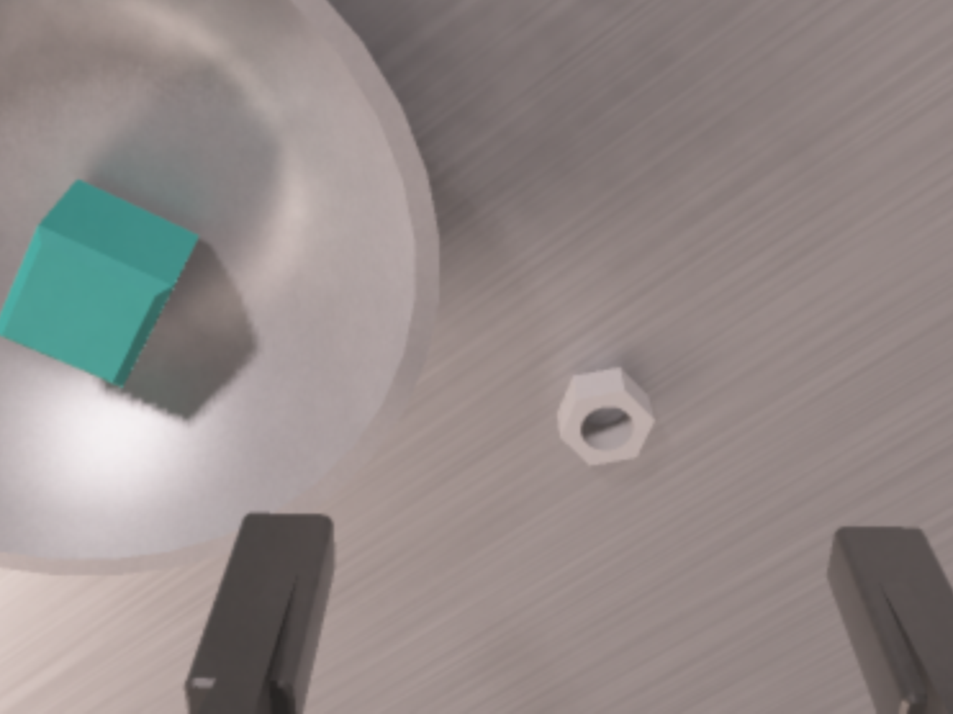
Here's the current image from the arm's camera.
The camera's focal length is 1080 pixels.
How far do the arm's fingertips sit from the nut? [m] Return JSON. -> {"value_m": 0.044}
how should u move the fingers to reach the block (side, height, depth)
[m] Return JSON. Positive means right and down and forward. -> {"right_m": -0.061, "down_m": -0.025, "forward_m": 0.019}
what's the side-to-side gap from the fingers to the spot at pixel column 360, row 219
[m] Return JSON. Count right as positive. -> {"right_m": -0.028}
you need to point at the spot at pixel column 360, row 219 - up or down in your camera picture? Return JSON. -> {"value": "up"}
